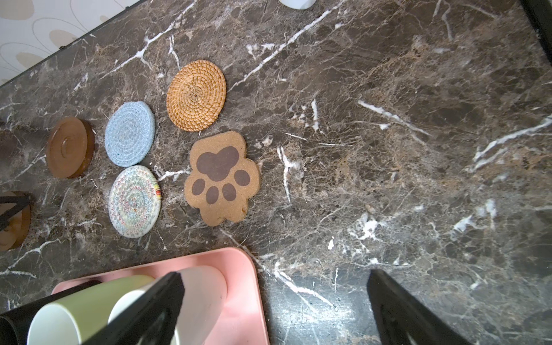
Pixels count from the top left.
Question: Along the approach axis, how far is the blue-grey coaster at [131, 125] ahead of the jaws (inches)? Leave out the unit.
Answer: 10.3

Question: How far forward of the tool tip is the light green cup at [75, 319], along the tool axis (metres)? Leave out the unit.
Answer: 0.045

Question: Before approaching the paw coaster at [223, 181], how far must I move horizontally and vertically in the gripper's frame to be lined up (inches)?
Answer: 2.9 to the left, then 1.8 down

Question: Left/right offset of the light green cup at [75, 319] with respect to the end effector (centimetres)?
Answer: 19.6 to the left

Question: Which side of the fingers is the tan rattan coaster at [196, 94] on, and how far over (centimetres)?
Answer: 12.5 to the left

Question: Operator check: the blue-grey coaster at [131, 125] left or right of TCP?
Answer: left

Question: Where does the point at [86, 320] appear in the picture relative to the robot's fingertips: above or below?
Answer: below

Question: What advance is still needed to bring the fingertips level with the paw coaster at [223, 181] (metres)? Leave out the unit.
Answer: 0.174

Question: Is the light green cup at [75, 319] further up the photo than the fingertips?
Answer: no

